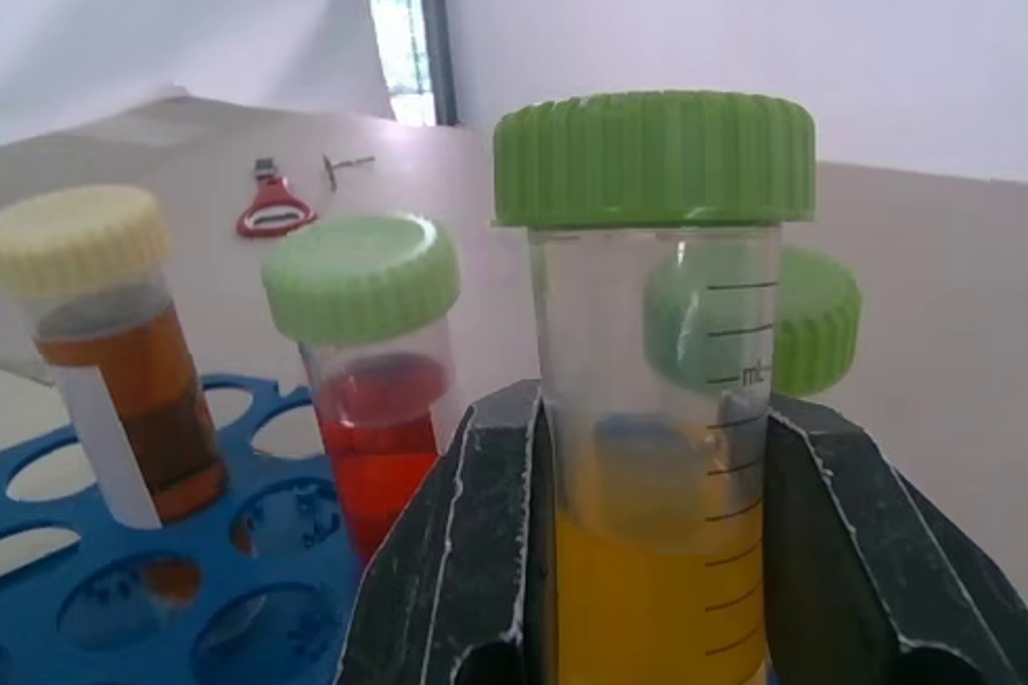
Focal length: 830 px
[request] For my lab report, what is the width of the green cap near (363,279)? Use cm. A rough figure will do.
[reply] 4 centimetres
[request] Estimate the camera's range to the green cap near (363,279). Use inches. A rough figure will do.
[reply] 6 inches
